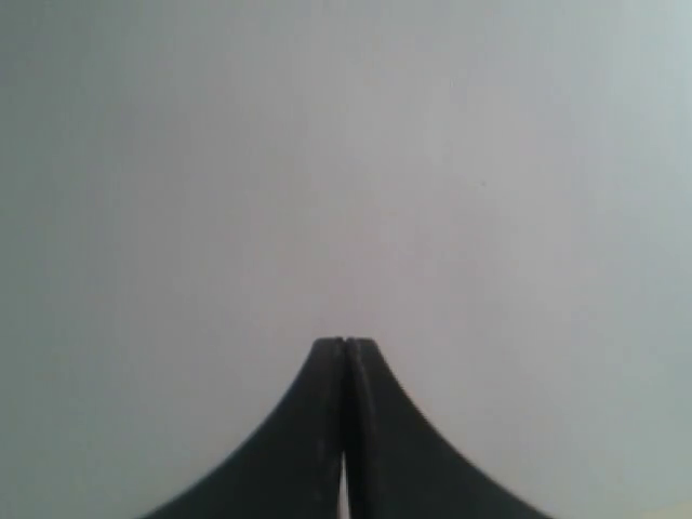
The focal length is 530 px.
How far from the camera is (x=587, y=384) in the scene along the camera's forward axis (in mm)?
800

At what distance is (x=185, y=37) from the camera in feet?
1.99

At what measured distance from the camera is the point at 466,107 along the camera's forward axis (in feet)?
2.34

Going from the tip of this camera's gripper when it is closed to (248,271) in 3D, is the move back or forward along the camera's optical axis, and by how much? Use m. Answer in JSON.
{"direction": "forward", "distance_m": 0.520}

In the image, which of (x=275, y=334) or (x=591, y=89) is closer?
(x=275, y=334)

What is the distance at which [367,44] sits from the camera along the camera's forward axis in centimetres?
66.8

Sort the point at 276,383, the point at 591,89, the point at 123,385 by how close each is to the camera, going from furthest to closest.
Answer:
the point at 591,89
the point at 276,383
the point at 123,385

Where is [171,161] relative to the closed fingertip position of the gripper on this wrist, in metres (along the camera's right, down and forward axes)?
(-0.197, -0.116, 0.487)

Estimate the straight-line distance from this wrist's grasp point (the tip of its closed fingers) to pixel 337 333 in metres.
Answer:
0.57

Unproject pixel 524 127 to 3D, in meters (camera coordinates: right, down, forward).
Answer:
(0.250, -0.150, 0.739)

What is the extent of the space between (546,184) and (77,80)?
0.60 m

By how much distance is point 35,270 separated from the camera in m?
0.57

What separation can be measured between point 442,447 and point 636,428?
3.011 ft

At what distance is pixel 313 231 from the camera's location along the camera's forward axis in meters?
0.66

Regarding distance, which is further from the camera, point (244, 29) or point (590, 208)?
point (590, 208)

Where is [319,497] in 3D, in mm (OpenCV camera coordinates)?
(-3, 30, 62)

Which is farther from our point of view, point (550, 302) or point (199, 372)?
point (550, 302)

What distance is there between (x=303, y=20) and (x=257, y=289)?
329mm

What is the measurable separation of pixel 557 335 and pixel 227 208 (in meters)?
0.50

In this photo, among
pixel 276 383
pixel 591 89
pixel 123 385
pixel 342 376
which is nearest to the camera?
pixel 342 376

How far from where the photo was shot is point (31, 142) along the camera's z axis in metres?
0.56

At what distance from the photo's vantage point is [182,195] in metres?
0.61

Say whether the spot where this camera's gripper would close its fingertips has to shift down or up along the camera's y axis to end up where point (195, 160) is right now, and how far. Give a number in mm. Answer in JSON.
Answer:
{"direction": "up", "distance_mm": 118}

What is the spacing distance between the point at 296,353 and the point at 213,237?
0.581 feet

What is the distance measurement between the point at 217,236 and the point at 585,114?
1.779 feet

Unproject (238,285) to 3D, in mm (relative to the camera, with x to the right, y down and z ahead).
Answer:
(-126, 60, 638)

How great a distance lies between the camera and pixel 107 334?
1.967 ft
